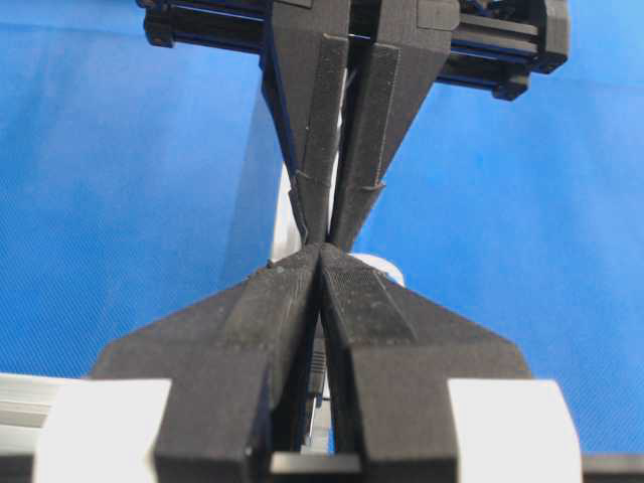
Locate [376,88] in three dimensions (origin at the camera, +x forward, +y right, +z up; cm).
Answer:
(17.6, 1.8, 4.1)

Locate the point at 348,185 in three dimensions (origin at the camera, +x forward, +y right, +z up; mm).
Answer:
(184, 11, 15)

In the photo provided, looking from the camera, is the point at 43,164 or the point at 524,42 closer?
the point at 524,42

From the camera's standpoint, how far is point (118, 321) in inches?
10.74

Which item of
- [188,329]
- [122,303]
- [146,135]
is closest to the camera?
[188,329]

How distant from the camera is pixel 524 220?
32.4cm

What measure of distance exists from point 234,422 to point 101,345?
219 mm

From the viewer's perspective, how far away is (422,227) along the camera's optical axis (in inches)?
12.45

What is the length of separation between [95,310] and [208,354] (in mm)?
219

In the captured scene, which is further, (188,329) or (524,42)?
(524,42)

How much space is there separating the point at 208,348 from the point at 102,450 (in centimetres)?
1.8

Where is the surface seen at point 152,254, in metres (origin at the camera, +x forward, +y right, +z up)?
(0.296, -0.073, -0.008)

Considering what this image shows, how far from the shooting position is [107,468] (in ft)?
0.194

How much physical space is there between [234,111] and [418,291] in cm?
14.8

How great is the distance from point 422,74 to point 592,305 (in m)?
0.172

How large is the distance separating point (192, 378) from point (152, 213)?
0.252 meters

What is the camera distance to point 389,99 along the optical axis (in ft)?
0.580

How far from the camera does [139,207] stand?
312mm

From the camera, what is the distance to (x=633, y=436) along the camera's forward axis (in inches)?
10.08

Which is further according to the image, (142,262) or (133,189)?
(133,189)

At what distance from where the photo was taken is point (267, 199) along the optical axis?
1.052ft

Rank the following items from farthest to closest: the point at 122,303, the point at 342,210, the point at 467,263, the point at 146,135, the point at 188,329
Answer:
1. the point at 146,135
2. the point at 467,263
3. the point at 122,303
4. the point at 342,210
5. the point at 188,329

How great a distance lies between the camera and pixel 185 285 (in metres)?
0.286
